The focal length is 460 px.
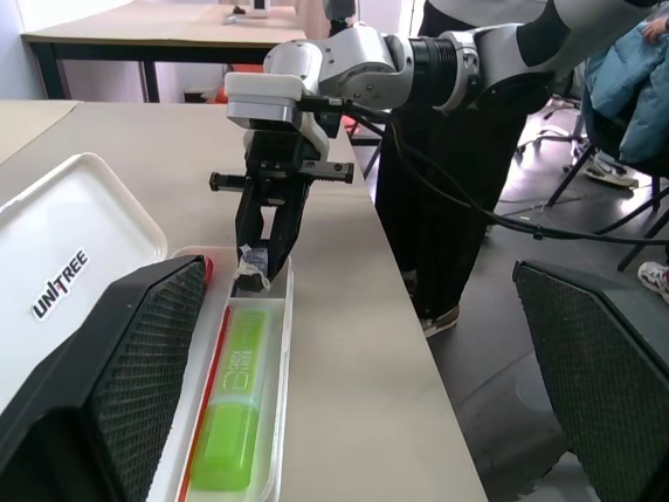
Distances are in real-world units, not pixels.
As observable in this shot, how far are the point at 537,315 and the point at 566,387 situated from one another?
0.017 meters

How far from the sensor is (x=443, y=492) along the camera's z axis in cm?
20.1

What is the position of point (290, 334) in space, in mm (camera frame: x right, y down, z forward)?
(-27, 50, 281)

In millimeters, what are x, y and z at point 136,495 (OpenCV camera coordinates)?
(-30, 37, 69)

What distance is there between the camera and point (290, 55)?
338 millimetres

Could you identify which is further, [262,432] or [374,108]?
[374,108]

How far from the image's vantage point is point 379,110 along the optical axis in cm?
34.6

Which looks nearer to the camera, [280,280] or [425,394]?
[425,394]

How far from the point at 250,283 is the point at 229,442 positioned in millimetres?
113

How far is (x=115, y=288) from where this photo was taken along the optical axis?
0.075m

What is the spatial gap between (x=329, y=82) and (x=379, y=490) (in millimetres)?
270

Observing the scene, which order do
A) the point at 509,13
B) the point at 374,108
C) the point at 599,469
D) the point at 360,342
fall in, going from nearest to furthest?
the point at 599,469 < the point at 360,342 < the point at 374,108 < the point at 509,13

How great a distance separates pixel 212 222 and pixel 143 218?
0.091 m

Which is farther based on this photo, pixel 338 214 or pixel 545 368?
pixel 338 214

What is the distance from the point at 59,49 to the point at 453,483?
1296mm

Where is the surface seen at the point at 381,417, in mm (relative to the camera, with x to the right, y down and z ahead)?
(24, 84, 234)

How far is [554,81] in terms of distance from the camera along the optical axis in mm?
361

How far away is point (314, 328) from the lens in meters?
0.288

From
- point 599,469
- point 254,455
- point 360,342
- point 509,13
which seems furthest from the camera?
point 509,13

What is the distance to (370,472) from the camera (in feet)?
0.680

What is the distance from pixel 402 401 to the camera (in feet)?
0.798

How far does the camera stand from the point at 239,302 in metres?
0.303

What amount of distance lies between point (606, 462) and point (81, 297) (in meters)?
0.244
